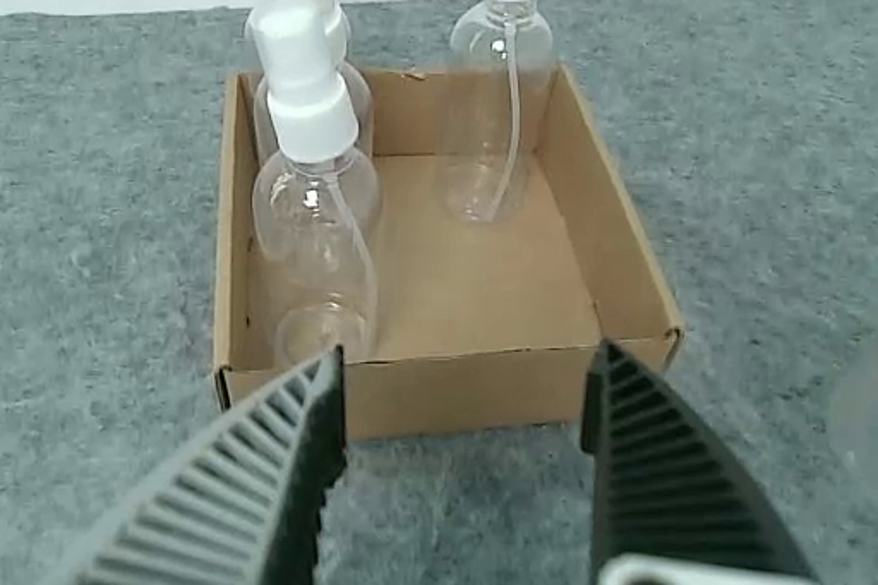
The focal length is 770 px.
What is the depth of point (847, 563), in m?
0.288
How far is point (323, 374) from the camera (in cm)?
11.8
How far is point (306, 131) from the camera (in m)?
0.245
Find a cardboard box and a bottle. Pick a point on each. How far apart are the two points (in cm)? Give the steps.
Cardboard box: at (494, 313), depth ≈ 36.5 cm
Bottle: at (503, 45), depth ≈ 34.3 cm
Gap in the image plane ≈ 12.1 cm
Depth gap = 36.5 − 34.3 = 2.2 cm
Distance = √(gap in the image plane² + depth gap²) = √(12.1² + 2.2²) = 12.3 cm
